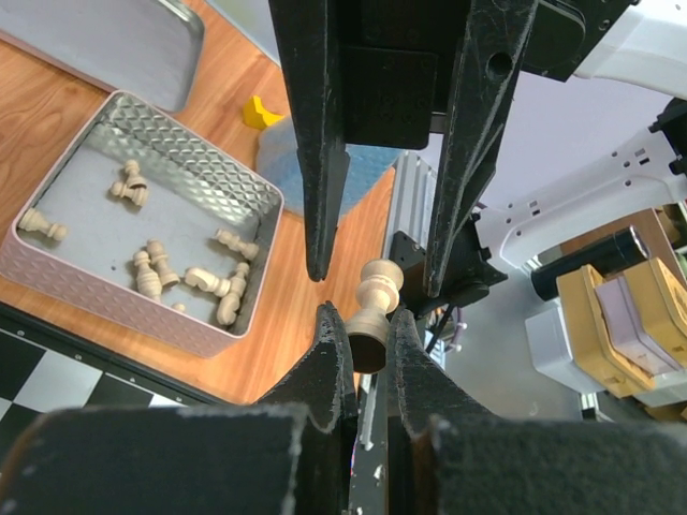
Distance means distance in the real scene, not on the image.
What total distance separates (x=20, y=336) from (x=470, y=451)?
0.342 meters

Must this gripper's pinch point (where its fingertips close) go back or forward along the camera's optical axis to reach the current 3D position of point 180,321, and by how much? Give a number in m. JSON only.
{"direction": "forward", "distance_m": 0.198}

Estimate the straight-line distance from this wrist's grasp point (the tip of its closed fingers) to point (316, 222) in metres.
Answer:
0.040

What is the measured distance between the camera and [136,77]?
1.551ft

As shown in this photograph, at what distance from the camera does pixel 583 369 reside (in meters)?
0.736

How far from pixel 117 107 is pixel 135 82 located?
2.70 inches

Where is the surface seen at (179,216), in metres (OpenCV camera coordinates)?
(-0.149, -0.038, 0.437)

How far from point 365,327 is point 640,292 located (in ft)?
2.368

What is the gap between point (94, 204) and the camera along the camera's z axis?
1.279 ft

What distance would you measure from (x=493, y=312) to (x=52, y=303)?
61.3 centimetres

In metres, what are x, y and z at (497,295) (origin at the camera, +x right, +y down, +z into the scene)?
(0.267, 0.066, 0.787)

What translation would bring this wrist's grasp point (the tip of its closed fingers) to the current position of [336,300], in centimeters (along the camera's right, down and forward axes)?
(-1.7, 3.0, 37.9)

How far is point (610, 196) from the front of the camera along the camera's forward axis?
1.336ft

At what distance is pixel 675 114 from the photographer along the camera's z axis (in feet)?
1.246

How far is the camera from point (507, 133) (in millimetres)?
757

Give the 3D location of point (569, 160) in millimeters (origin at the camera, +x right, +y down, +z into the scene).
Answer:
(389, -167, 770)

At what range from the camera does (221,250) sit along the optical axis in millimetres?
449

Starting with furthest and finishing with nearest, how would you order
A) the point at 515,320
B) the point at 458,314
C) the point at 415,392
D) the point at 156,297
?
the point at 515,320
the point at 458,314
the point at 156,297
the point at 415,392

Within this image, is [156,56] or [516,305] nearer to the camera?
[156,56]

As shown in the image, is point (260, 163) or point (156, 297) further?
point (260, 163)

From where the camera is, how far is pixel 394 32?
0.171 metres

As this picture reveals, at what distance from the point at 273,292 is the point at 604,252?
63.4 centimetres

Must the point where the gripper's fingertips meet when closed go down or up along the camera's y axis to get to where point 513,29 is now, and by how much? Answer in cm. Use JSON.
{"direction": "up", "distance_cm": 9.0}

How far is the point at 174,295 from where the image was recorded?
0.397 meters

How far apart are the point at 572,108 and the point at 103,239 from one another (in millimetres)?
674

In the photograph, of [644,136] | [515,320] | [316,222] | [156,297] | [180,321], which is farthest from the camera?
[515,320]

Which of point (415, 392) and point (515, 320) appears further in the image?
point (515, 320)
